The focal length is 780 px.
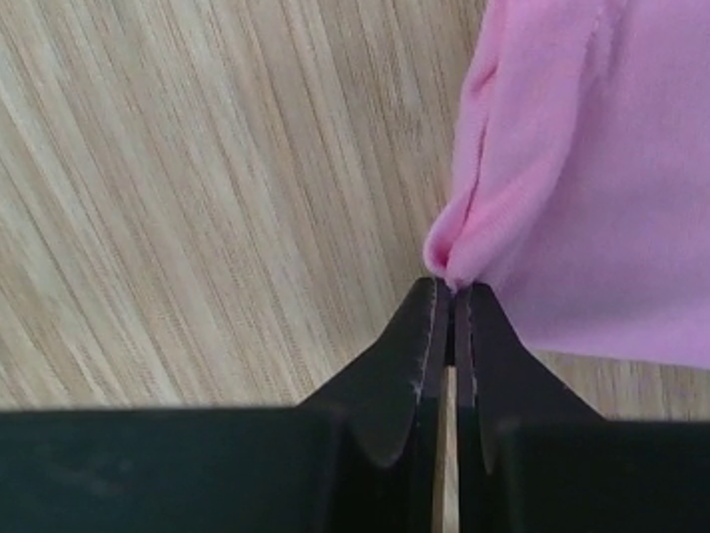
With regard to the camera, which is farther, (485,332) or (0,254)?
(0,254)

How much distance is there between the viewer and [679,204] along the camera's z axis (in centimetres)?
13.2

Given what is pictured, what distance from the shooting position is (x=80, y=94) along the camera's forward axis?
0.443 ft

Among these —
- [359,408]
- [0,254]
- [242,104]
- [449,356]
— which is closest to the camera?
[359,408]

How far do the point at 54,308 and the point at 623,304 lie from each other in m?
0.11

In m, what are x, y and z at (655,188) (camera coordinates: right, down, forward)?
(0.053, -0.014, 0.131)

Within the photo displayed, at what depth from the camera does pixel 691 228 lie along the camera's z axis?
135 mm

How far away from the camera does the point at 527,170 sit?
0.13m

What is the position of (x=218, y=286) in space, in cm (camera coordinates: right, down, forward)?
(-2.6, 0.4, 15.6)

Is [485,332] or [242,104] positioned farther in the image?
[242,104]

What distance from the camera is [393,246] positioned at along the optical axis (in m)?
0.15

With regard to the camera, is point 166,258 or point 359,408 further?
point 166,258

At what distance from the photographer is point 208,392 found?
172 mm

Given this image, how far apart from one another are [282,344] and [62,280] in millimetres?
43

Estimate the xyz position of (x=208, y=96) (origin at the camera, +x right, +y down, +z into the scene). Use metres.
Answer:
(-0.024, -0.028, 0.133)

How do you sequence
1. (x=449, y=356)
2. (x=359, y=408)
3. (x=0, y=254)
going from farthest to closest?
(x=0, y=254)
(x=449, y=356)
(x=359, y=408)

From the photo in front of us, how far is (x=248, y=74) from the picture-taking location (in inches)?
5.13

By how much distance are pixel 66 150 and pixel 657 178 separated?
10.3cm

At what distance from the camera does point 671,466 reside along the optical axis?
3.2 centimetres

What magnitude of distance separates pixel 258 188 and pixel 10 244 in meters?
0.05

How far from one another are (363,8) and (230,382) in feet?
0.28

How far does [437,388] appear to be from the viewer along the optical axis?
0.09m
